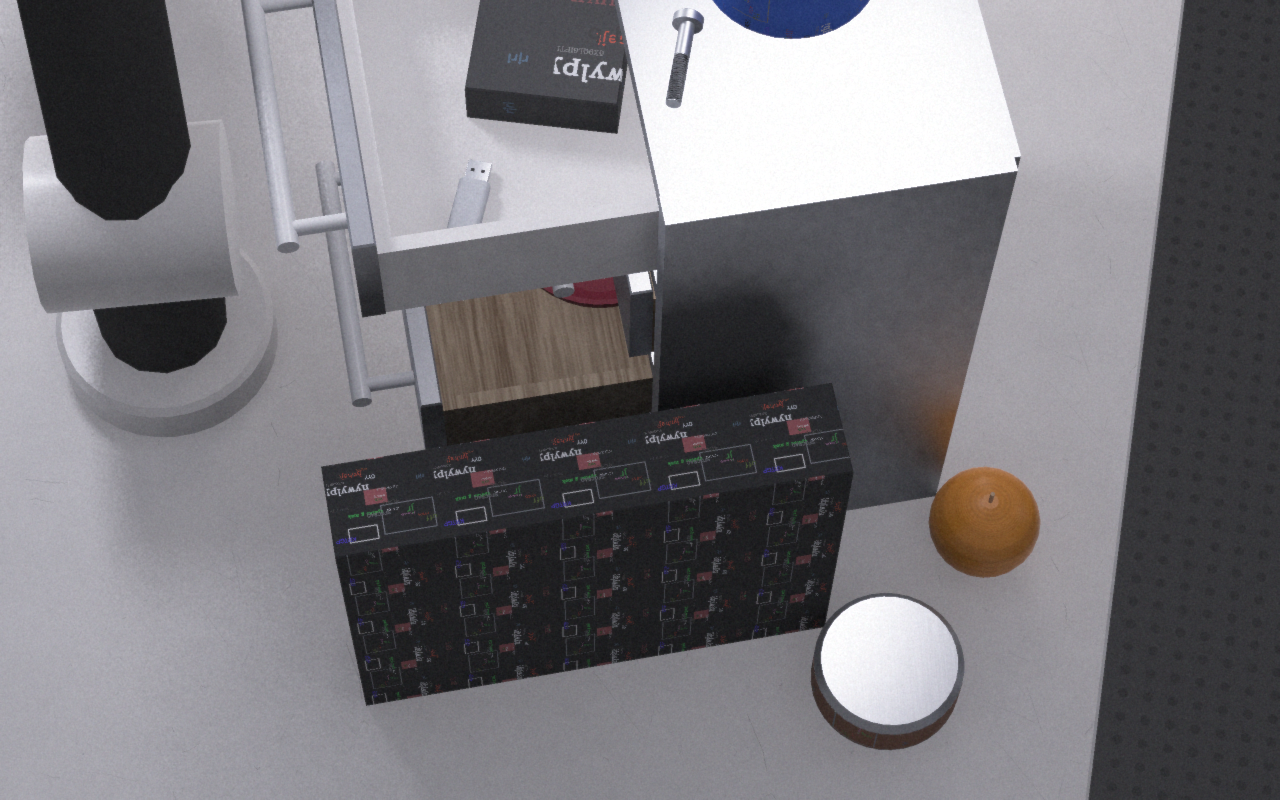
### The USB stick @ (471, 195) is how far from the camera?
Judging by eye, the USB stick @ (471, 195) is 1.46 m from the camera.

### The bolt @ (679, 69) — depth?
From the viewpoint of this photo, the bolt @ (679, 69) is 1.39 m away.

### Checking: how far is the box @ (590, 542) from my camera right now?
The box @ (590, 542) has a depth from the camera of 1.50 m.

